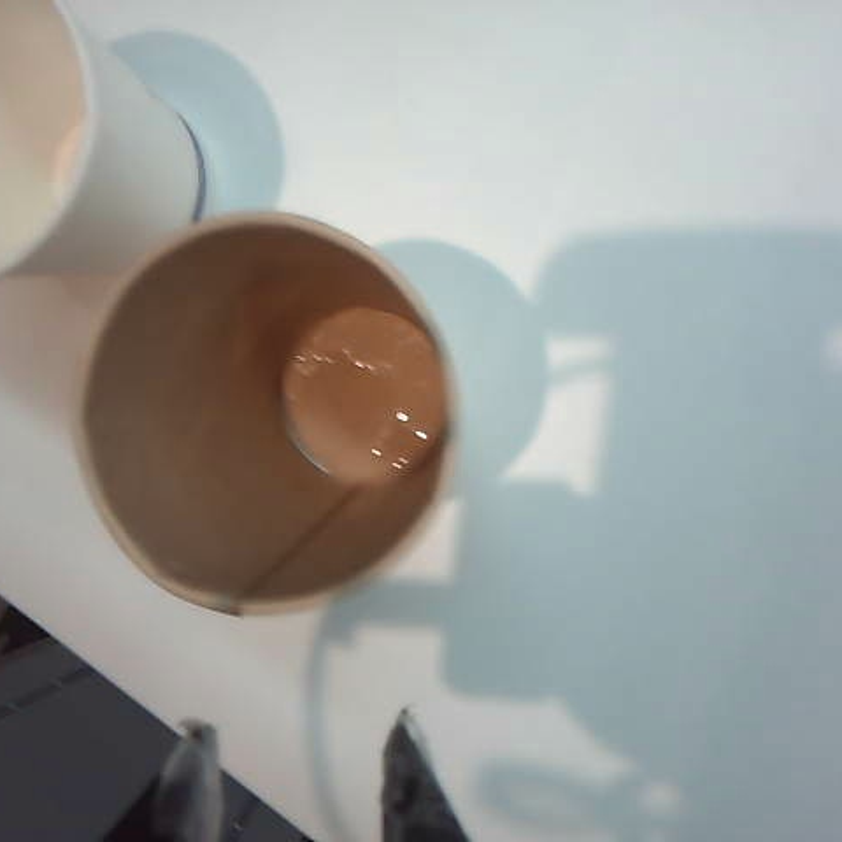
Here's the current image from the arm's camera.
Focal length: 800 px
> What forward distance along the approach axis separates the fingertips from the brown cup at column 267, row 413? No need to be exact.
That'd be 5 in.
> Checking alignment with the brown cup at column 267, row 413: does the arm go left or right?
That's left.
